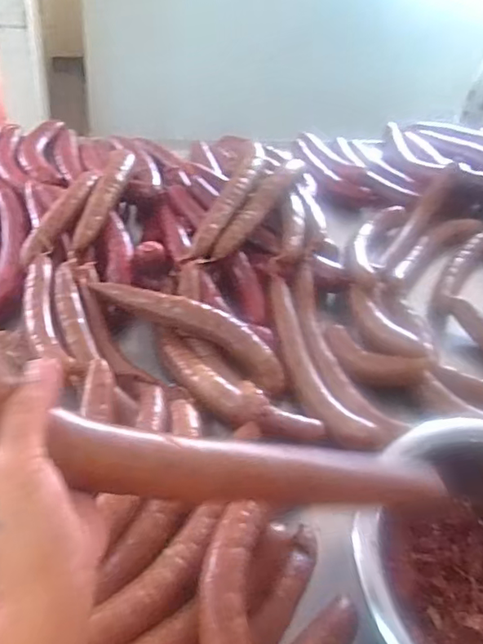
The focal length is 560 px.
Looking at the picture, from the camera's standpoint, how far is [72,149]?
1029 millimetres

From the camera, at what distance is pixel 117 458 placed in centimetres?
29.2

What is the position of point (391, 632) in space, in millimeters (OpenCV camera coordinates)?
(108, 227, 418)

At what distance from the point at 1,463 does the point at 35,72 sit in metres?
1.936

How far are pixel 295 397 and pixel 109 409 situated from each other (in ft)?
0.773

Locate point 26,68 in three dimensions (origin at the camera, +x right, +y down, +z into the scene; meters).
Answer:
(-0.706, -0.832, 1.791)

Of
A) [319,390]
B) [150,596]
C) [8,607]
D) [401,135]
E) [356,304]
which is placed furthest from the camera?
[401,135]

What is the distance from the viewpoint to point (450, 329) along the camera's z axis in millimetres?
864

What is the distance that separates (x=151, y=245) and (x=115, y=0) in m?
2.224

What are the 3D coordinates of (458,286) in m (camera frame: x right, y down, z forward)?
(0.337, -0.056, 0.912)

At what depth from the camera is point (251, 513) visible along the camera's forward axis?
19.02 inches

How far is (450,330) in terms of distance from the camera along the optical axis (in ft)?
2.834

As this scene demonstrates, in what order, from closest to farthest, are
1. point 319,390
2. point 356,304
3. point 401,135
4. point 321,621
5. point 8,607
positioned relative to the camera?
point 8,607 < point 321,621 < point 319,390 < point 356,304 < point 401,135

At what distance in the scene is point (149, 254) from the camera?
0.729 meters

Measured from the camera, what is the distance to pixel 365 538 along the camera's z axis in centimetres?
45.9

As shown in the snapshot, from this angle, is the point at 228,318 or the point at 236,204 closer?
the point at 228,318

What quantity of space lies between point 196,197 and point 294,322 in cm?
25.7

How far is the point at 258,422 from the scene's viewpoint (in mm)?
585

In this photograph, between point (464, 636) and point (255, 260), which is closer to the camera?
point (464, 636)

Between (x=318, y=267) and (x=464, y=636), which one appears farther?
(x=318, y=267)

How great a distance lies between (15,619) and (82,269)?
52.8 centimetres

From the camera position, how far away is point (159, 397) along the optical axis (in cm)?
59.7

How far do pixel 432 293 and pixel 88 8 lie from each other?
2.262 meters
